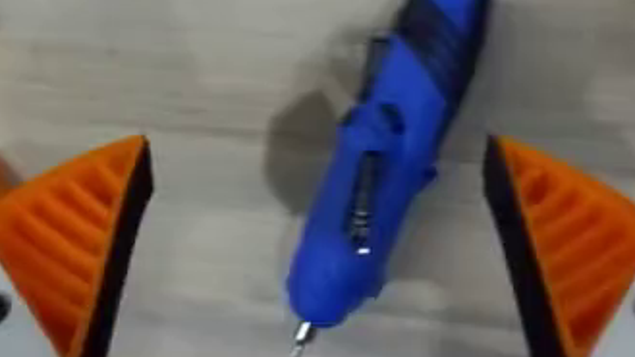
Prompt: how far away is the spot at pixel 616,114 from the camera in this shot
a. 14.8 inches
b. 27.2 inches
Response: a

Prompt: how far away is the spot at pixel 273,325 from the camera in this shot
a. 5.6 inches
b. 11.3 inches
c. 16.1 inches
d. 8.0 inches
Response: c

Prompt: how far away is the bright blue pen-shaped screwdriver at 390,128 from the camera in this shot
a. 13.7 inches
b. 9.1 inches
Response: a

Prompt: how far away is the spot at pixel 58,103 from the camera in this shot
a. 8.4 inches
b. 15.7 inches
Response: b

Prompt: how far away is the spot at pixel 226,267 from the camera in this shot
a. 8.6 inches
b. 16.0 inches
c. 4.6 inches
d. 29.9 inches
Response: b

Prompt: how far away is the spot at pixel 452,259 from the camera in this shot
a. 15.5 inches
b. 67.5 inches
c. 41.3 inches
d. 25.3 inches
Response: a

